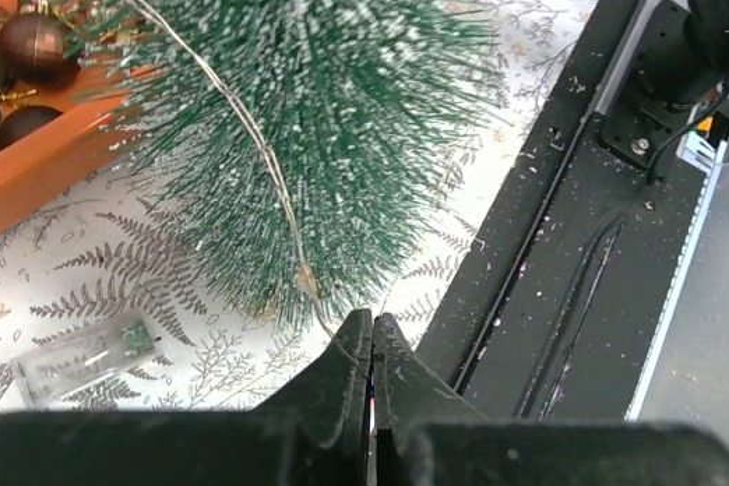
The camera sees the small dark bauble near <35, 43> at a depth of 0.34 m.
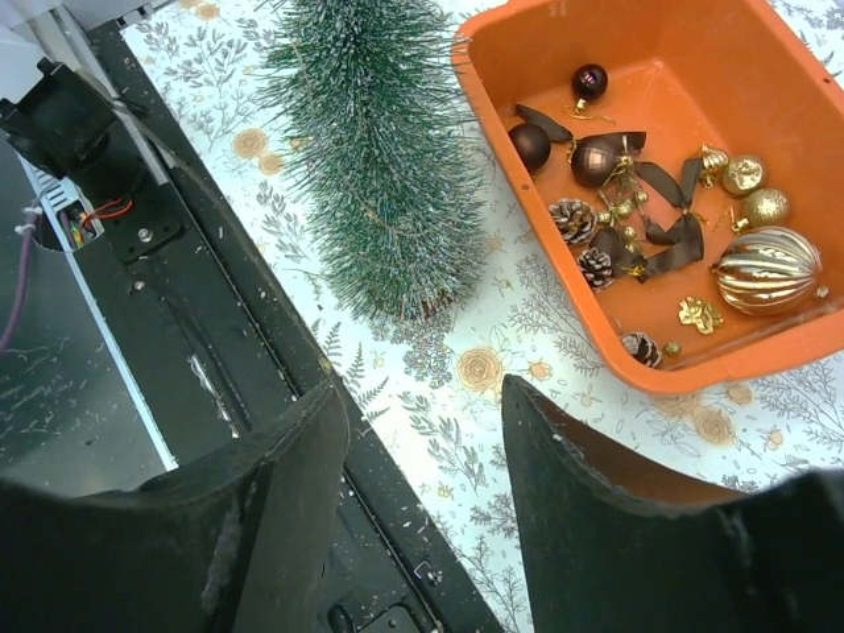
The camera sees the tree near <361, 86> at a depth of 0.27 m.
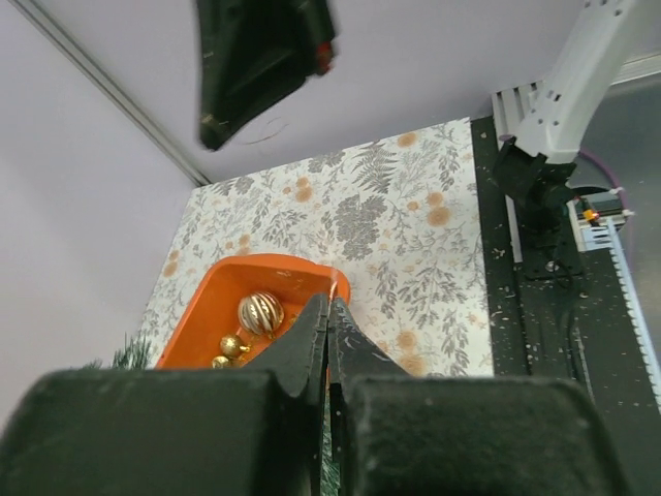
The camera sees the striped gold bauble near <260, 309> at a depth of 0.64 m.
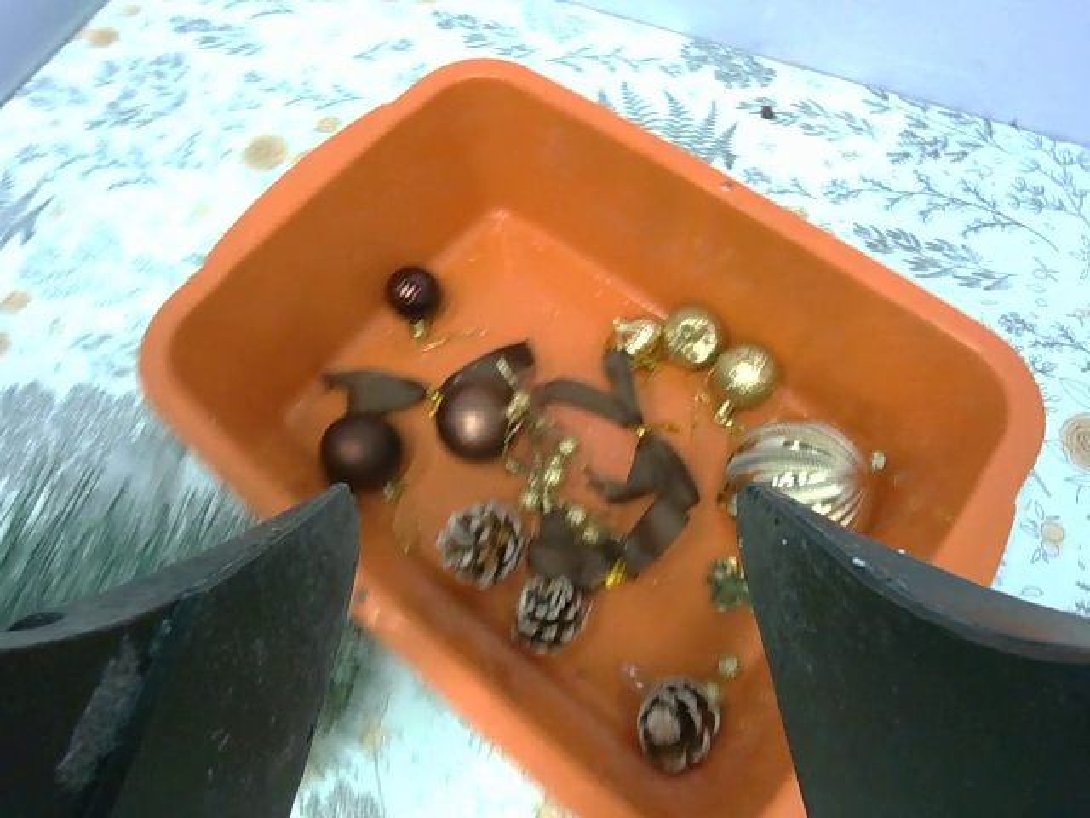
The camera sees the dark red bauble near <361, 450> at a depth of 0.37 m.
